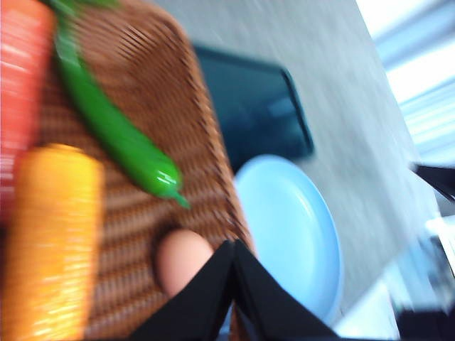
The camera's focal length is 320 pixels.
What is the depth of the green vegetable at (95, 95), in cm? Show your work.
Real size: about 13.9 cm
Edges: (55, 38), (168, 197)
Size in pixels = sqrt((168 - 55)^2 + (197 - 38)^2) = 195 px
Depth = focal length * real size / size in pixels = 320 * 13.9 / 195 = 22.8 cm
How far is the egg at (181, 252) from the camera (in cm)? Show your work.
Real size: about 4.5 cm
Edges: (158, 280), (198, 234)
Size in pixels = sqrt((198 - 158)^2 + (280 - 234)^2) = 61 px
Depth = focal length * real size / size in pixels = 320 * 4.5 / 61 = 23.6 cm
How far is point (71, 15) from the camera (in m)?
0.23
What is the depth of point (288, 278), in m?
0.38
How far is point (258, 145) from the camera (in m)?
0.42
